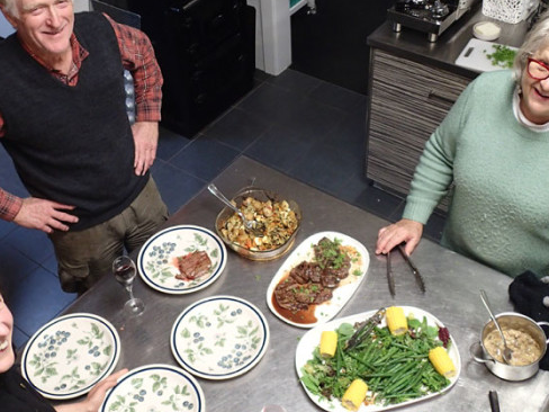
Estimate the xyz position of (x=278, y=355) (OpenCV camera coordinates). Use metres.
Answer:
(0.01, 0.39, 1.77)

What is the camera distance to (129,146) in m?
2.28

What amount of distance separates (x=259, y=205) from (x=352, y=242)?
1.01ft

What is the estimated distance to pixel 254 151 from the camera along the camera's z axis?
3879mm

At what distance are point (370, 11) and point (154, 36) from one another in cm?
197

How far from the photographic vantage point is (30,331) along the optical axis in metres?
3.01

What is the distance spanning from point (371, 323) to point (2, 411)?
92 cm

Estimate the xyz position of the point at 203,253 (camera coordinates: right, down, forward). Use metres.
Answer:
(-0.22, 0.15, 2.03)

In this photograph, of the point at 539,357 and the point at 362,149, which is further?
the point at 362,149

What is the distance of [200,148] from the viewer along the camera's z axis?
394 centimetres

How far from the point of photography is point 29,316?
3066 mm

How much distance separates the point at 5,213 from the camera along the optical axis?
218cm

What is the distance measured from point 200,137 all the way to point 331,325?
241cm

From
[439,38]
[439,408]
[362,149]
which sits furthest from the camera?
[362,149]

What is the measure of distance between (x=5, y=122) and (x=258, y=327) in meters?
0.97

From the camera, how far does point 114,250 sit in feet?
7.94

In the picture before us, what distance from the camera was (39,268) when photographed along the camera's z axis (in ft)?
10.8

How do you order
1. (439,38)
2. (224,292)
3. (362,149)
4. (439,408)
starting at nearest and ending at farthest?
(439,408) < (224,292) < (439,38) < (362,149)

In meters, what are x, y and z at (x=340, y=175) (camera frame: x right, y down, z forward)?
(0.36, -0.17, 3.70)

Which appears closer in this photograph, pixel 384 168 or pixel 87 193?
pixel 87 193

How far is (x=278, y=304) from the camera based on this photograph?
1.87 meters

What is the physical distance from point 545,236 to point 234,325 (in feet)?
2.98

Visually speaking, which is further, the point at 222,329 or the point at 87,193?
the point at 87,193
